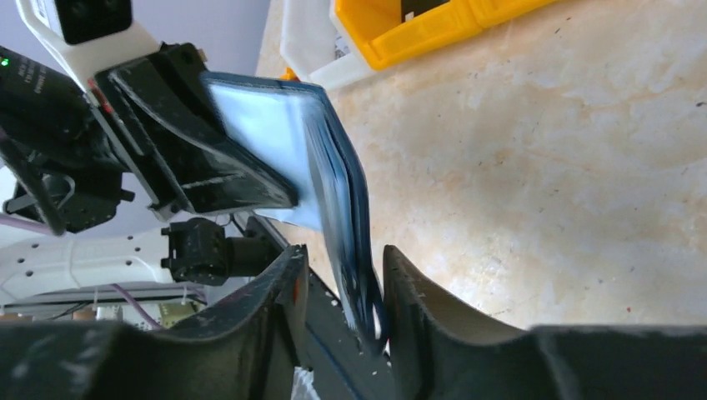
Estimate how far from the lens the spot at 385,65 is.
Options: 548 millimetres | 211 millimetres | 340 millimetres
340 millimetres

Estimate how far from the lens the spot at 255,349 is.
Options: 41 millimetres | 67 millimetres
67 millimetres

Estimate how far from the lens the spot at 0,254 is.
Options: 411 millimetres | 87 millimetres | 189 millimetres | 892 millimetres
411 millimetres

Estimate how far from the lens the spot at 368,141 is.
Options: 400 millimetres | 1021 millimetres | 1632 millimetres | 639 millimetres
400 millimetres

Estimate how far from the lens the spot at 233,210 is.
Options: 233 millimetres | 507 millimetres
233 millimetres

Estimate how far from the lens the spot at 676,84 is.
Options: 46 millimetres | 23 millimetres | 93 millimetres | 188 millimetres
188 millimetres

